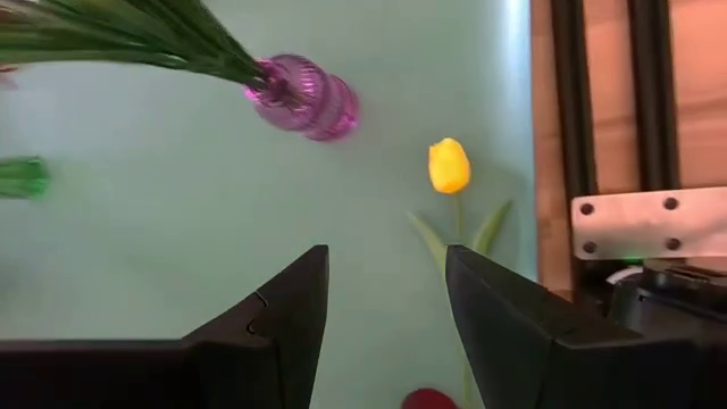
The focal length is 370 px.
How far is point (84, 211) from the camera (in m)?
0.438
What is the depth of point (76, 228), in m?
0.443
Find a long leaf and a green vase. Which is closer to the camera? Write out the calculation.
Long leaf: at (489, 228), depth ≈ 32.1 cm
Green vase: at (24, 170), depth ≈ 45.4 cm
Comparison: 32.1 < 45.4
Closer: long leaf
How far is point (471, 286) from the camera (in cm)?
8.9
